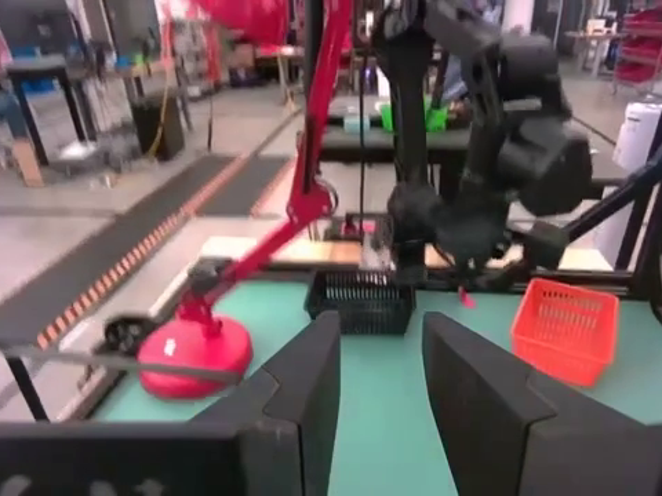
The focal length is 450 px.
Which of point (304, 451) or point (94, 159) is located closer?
point (304, 451)

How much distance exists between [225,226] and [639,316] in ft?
8.47

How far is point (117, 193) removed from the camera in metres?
3.55

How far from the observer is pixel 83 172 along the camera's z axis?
4.02 meters

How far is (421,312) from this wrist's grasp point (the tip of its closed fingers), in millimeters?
581

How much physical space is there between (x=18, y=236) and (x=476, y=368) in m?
3.58

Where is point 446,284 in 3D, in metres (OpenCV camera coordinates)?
(0.186, 0.059, 0.717)

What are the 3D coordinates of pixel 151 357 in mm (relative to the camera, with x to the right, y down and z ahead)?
(-230, 140, 573)

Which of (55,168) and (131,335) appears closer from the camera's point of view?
(131,335)

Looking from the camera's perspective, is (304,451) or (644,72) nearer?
(304,451)

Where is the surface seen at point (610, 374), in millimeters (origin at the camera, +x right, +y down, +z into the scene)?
(349, 158, 544)

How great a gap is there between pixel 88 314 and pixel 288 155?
249.3 centimetres

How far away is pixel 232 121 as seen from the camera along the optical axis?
17.121ft

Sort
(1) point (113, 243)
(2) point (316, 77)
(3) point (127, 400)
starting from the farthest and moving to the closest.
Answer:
(1) point (113, 243) → (3) point (127, 400) → (2) point (316, 77)

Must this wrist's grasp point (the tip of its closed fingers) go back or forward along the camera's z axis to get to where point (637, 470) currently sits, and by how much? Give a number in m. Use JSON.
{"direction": "back", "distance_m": 0.070}

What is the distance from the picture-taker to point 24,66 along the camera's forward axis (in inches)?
142.34

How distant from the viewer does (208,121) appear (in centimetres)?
488.4

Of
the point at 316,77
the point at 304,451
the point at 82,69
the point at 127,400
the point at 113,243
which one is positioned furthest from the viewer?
the point at 82,69

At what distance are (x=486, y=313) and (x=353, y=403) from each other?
26.0cm

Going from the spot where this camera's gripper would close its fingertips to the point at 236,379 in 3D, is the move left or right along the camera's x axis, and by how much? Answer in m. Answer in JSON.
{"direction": "left", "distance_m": 0.130}

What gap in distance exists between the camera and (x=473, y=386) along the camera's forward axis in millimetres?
73

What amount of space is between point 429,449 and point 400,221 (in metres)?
0.31

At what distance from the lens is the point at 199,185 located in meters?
3.62

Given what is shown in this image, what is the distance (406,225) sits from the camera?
65.2cm

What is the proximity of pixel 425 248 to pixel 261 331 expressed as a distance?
31.4 centimetres

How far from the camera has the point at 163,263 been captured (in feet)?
8.42

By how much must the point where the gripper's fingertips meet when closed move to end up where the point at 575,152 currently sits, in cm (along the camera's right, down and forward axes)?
(19.1, -10.0, 25.6)
